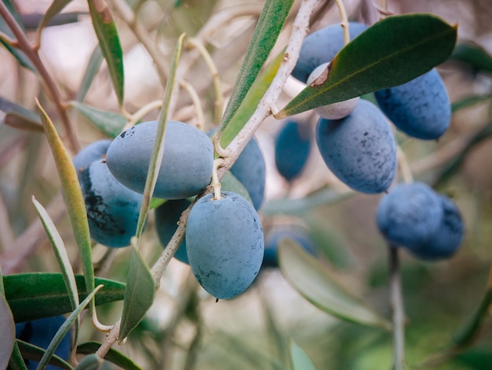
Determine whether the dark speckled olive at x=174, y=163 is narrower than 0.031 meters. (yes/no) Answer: yes
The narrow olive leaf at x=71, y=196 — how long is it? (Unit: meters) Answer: approx. 0.039 meters
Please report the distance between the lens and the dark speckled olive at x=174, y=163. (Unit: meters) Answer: approx. 0.143 meters
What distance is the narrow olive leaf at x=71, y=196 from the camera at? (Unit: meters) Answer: approx. 0.149 meters
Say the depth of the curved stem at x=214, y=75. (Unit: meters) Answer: approx. 0.199 meters
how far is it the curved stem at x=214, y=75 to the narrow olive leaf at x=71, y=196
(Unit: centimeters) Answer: approx. 6.5 centimeters
